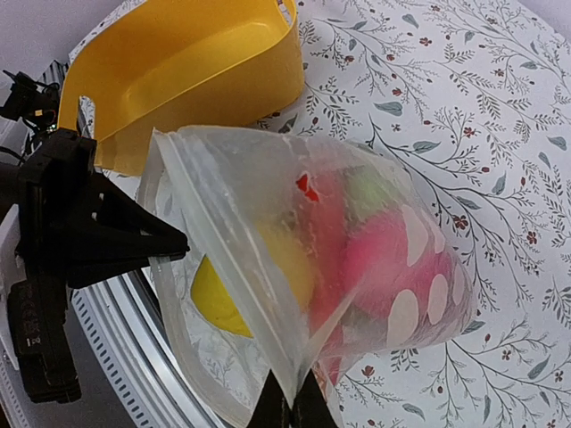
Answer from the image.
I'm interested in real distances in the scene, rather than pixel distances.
<question>Determine the distance from the spot at pixel column 470, row 56 to the spot at pixel column 475, row 117.</question>
<answer>about 9.7 cm</answer>
<question>Determine the distance from the spot at pixel column 268, row 49 to the spot at pixel column 420, row 201.</question>
<answer>about 20.4 cm</answer>
<question>Determine the distance from the spot at pixel column 81, row 235 to the spot at pixel column 302, row 15.</question>
<answer>about 41.6 cm</answer>
<question>What's the camera's distance to the spot at pixel column 470, row 56?</question>
<answer>about 31.2 cm</answer>
<question>Which one is farther, camera-wise: the spot at pixel column 81, row 235 or the spot at pixel column 302, row 15?</question>
<answer>the spot at pixel column 302, row 15</answer>
